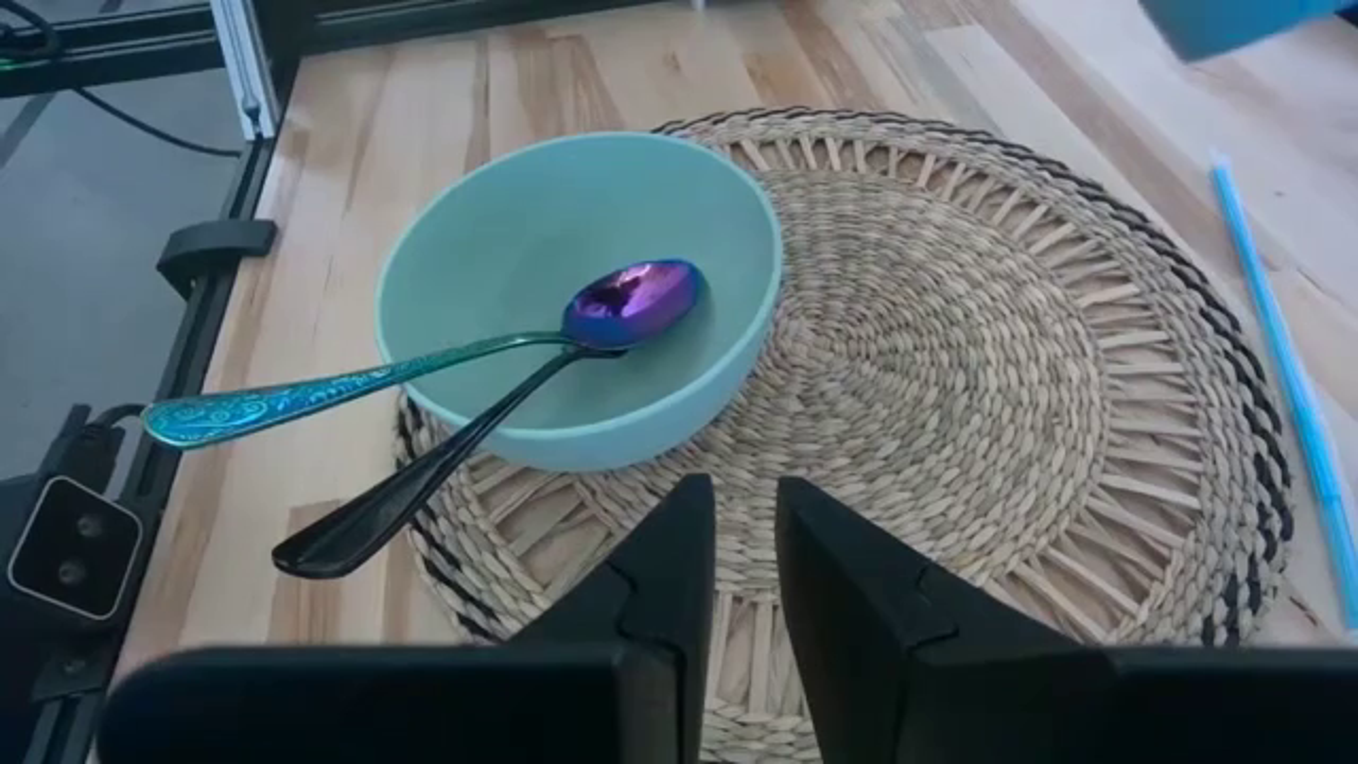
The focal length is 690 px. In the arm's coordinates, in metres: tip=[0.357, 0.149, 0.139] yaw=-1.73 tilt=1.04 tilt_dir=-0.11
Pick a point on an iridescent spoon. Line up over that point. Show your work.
Iridescent spoon: at (627, 298)
Where the gripper would land: (753, 723)
Gap right in the picture ≈ -0.043 m
Gap up in the picture ≈ 0.151 m
Picture right, in the arm's axes = (cos(yaw), sin(yaw)) = (cos(-1.73), sin(-1.73)) = (-0.159, -0.987)
Picture up, in the arm's axes = (-sin(yaw), cos(yaw)) = (0.987, -0.159)
Move = gap right · picture right + gap up · picture up = -0.043 · (-0.159, -0.987) + 0.151 · (0.987, -0.159) = (0.156, 0.018) m
Goal = tip + move = (0.357, 0.149) + (0.156, 0.018) = (0.513, 0.167) m
Length of the move = √(0.156² + 0.018²) = 0.157 m
Lined up already (within 0.02 m)? 0.157 ≥ 0.02, so no
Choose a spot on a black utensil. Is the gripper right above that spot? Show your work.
Black utensil: at (404, 499)
Where the gripper would land: (753, 723)
Gap right in the picture ≈ -0.084 m
Gap up in the picture ≈ 0.031 m
Picture right, in the arm's axes = (cos(yaw), sin(yaw)) = (cos(-1.73), sin(-1.73)) = (-0.159, -0.987)
Picture up, in the arm's axes = (-sin(yaw), cos(yaw)) = (0.987, -0.159)
Move = gap right · picture right + gap up · picture up = -0.084 · (-0.159, -0.987) + 0.031 · (0.987, -0.159) = (0.044, 0.078) m
Goal = tip + move = (0.357, 0.149) + (0.044, 0.078) = (0.401, 0.227) m
Length of the move = √(0.044² + 0.078²) = 0.090 m
Lined up (within 0.02 m)? 0.090 ≥ 0.02, so no
